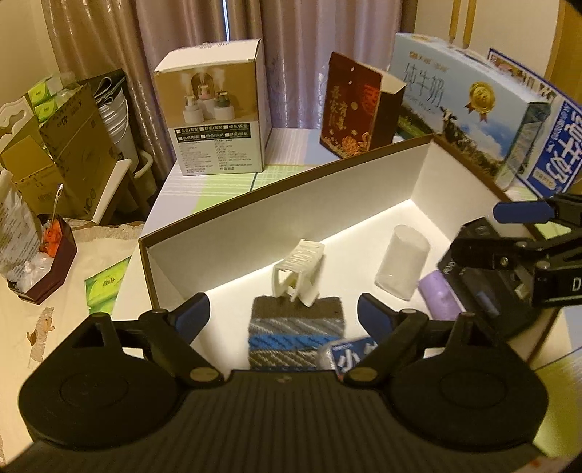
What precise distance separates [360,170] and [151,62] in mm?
1282

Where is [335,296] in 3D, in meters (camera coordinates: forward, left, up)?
(0.287, -0.056, -0.072)

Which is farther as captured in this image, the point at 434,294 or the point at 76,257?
the point at 76,257

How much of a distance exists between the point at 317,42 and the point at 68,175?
1.122m

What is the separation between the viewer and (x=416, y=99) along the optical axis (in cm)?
40.1

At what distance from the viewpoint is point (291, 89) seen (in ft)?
3.889

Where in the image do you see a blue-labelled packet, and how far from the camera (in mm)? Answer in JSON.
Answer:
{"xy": [351, 355], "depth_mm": 204}

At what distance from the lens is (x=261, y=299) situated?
265mm

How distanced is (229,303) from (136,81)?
1.275 metres

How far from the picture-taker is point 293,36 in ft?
3.204

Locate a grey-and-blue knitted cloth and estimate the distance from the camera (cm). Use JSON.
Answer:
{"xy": [295, 333], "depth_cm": 23.8}

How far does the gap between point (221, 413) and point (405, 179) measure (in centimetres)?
34.4

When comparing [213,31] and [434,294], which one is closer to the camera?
[434,294]

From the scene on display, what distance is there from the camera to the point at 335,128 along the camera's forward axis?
40.4cm

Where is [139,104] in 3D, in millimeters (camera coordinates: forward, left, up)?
(1134, 737, 642)

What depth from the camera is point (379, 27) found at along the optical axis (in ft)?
3.020

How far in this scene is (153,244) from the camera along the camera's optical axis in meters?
0.204

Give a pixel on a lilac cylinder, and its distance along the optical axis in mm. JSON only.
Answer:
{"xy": [438, 295], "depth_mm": 255}

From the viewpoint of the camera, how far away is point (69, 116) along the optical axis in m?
0.663

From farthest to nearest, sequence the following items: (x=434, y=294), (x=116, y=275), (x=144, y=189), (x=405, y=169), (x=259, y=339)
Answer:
(x=144, y=189), (x=116, y=275), (x=405, y=169), (x=434, y=294), (x=259, y=339)
